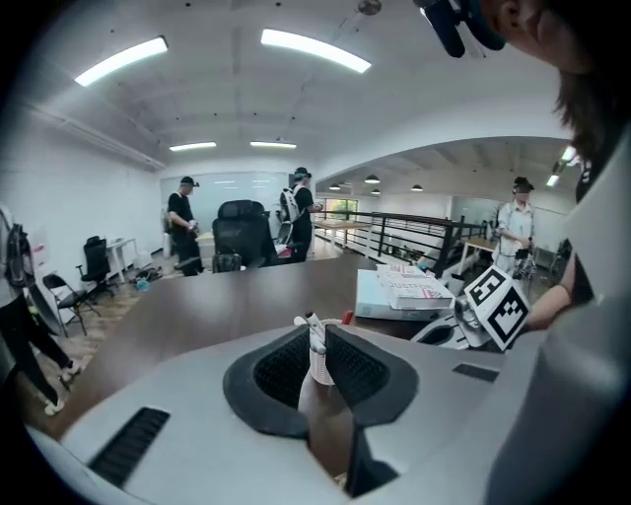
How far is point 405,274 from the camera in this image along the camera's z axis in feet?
1.51

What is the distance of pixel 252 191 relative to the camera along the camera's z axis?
439.5 cm

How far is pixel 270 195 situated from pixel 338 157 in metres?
2.49

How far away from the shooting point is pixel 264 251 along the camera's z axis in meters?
1.29

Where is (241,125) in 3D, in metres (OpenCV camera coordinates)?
(-2.065, -3.470, 3.092)

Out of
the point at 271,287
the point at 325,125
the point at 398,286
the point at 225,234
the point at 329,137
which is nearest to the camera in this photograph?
the point at 398,286

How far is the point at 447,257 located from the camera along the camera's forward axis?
1.80 meters

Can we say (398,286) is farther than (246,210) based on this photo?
No

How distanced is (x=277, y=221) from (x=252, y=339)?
517.2 cm

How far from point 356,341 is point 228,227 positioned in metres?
1.41

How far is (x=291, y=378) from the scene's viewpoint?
8.0cm

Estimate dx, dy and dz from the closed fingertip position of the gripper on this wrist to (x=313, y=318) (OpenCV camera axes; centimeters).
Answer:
(-1.4, 6.2, 13.7)

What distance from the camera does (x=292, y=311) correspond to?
44.1cm

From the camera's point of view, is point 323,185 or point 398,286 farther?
point 323,185

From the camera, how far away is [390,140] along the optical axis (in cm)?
226.9

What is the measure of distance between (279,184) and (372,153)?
3.14 m

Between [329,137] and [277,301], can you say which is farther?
[329,137]

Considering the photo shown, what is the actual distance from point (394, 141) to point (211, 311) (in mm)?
3396

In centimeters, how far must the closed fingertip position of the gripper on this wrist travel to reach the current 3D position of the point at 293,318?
34.2

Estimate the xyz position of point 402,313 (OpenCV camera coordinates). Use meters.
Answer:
(0.242, 0.172, 0.366)

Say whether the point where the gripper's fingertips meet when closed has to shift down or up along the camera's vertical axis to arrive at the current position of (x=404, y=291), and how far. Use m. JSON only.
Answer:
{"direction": "down", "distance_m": 0.052}

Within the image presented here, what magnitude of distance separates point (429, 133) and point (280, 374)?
2.95 metres

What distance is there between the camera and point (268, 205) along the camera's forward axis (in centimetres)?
472.6

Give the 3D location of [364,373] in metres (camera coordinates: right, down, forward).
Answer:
(0.025, 0.063, 0.062)

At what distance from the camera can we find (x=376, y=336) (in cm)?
7.8

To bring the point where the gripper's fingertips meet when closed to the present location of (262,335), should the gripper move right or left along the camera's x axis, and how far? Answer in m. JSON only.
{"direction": "left", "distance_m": 0.043}

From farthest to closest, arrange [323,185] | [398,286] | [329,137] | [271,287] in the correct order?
[323,185] > [329,137] > [271,287] > [398,286]
